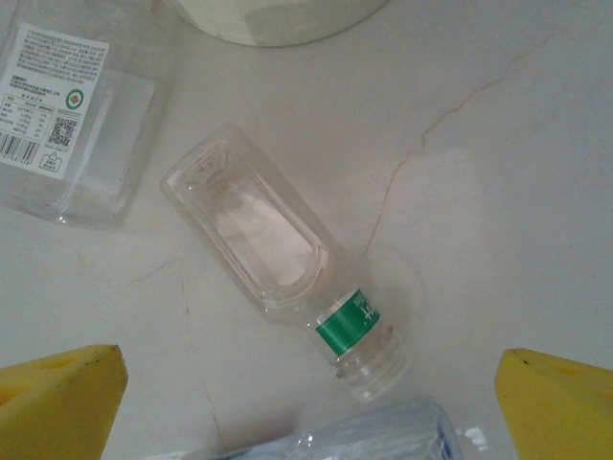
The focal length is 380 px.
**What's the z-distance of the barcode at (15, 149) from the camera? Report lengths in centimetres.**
21.8

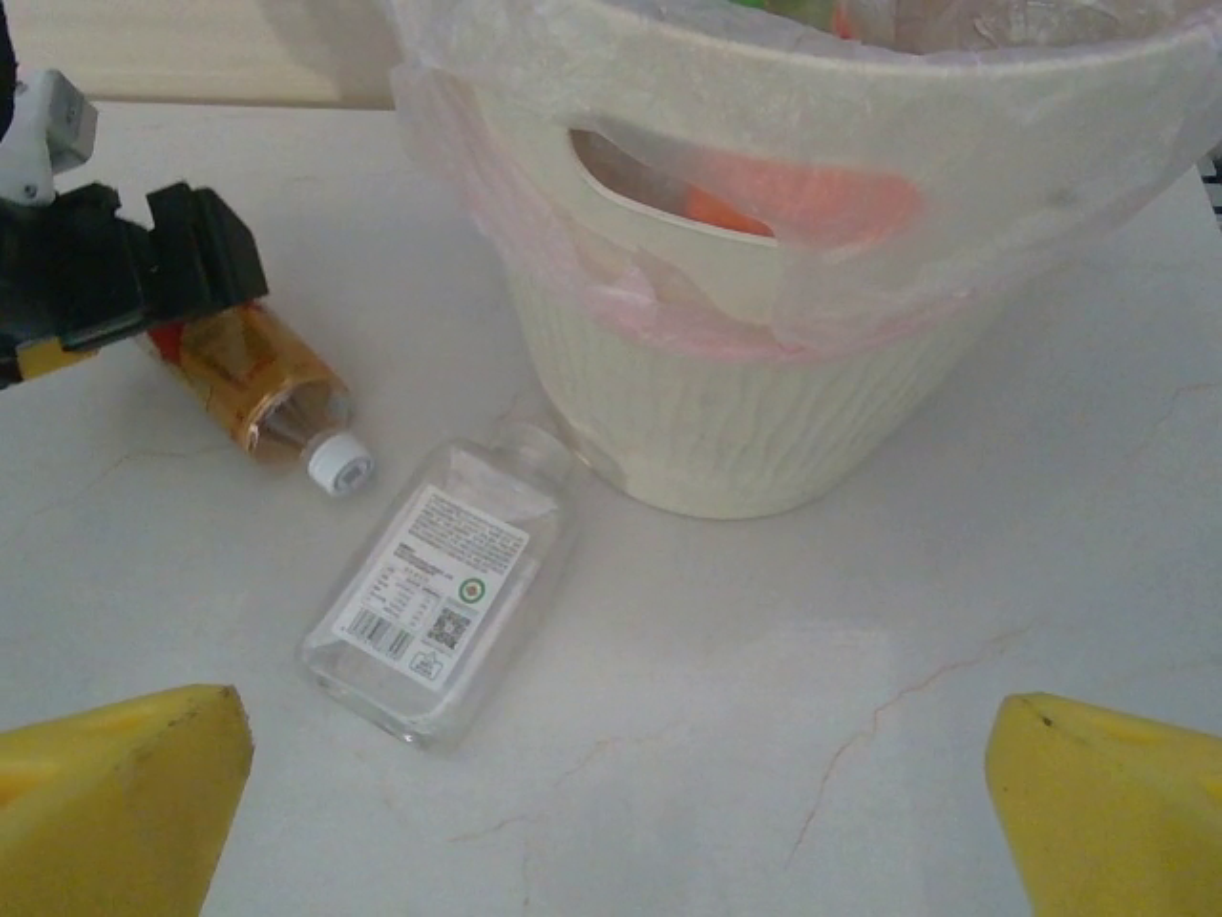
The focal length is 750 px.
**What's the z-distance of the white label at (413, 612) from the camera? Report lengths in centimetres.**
35.0

